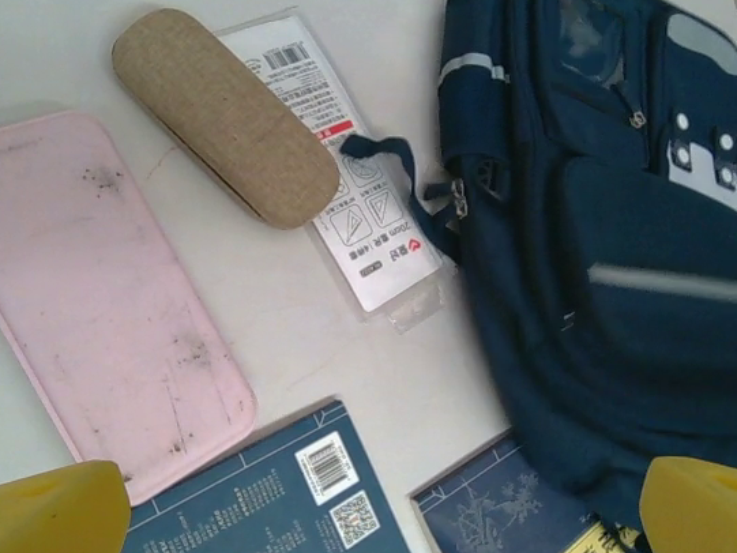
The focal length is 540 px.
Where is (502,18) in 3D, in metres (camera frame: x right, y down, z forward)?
(0.105, -0.203, 0.421)

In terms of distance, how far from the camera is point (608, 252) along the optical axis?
351 millimetres

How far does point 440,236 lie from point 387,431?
14.5 centimetres

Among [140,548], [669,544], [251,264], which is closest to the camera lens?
[669,544]

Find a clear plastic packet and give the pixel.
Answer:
[348, 192]

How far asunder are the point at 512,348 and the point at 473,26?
0.249 metres

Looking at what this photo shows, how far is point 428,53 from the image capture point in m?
0.444

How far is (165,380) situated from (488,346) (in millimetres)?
204

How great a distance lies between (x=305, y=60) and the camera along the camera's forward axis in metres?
0.391

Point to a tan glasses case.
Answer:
(225, 115)

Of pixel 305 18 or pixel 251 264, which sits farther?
pixel 305 18

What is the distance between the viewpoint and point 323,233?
361 millimetres

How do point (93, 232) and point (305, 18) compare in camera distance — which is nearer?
point (93, 232)

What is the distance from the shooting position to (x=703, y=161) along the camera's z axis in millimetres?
465

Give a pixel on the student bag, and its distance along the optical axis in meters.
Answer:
(620,233), 0.363 meters

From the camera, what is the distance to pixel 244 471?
296 mm

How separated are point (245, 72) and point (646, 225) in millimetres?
292

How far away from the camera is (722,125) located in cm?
48.8

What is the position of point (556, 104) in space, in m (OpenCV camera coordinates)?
(0.138, -0.126, 0.392)

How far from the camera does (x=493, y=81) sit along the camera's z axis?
15.84 inches
